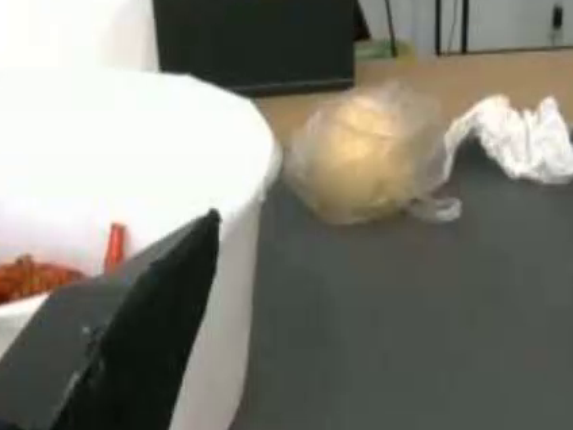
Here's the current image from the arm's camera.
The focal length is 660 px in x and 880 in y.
In camera coordinates, pixel (130, 112) has a depth of 396 mm.
The picture puts pixel (560, 392) at a depth of 302 mm.
distance from pixel (461, 381) to pixel (560, 392) is roughly 49 mm
Going straight from pixel (130, 112) to pixel (134, 299) covers 303 mm.
